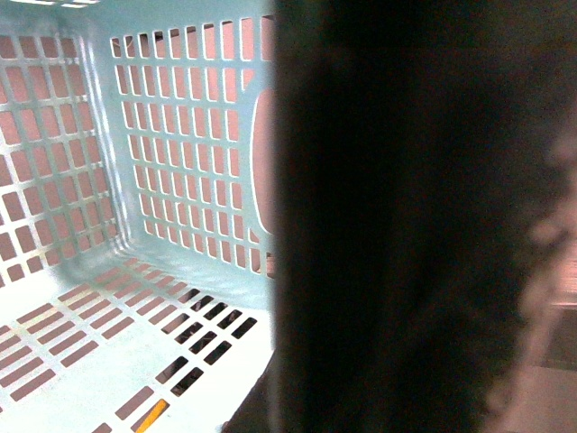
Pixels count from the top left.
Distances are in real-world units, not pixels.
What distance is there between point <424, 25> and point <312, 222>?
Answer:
Close to 5.0 centimetres.
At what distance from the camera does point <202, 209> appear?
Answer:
It's 30.8 centimetres away.
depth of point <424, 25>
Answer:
That's 7.7 centimetres.
